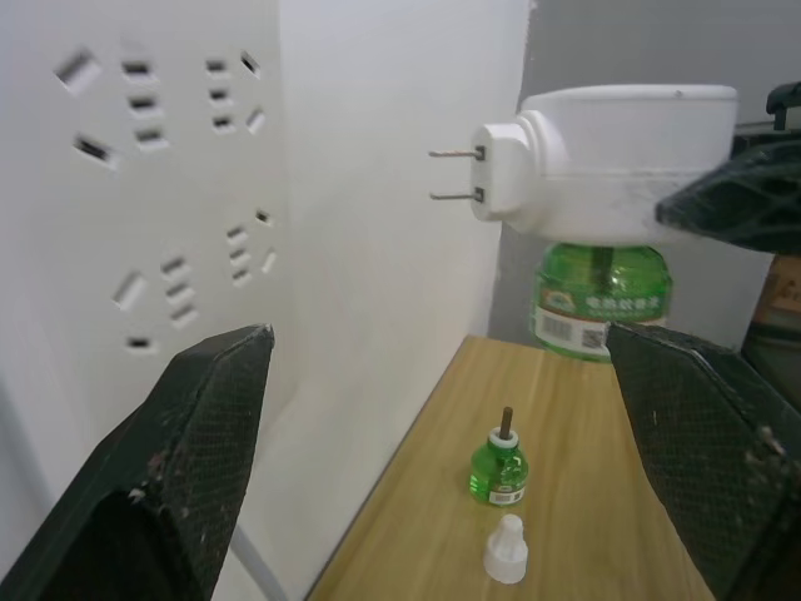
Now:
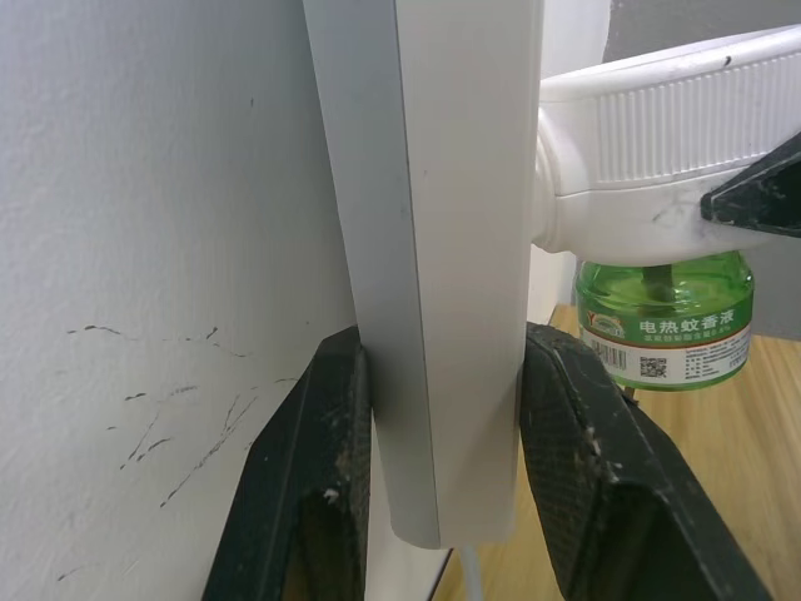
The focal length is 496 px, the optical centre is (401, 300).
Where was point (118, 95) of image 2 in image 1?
out of view
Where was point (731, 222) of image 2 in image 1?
moved
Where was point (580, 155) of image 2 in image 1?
moved
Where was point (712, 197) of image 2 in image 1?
moved
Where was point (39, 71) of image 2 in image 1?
out of view
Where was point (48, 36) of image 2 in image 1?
out of view
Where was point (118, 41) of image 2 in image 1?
out of view
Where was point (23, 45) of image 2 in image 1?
out of view
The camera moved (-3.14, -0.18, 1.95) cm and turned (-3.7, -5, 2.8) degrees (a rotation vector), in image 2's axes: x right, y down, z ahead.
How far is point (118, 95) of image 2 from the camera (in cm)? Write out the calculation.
Match in image 1: out of view, so can't triangulate
Depth ≈ 8.2 cm
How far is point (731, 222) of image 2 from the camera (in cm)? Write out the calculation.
Match in image 1: it moved, so can't triangulate
Depth ≈ 9.3 cm
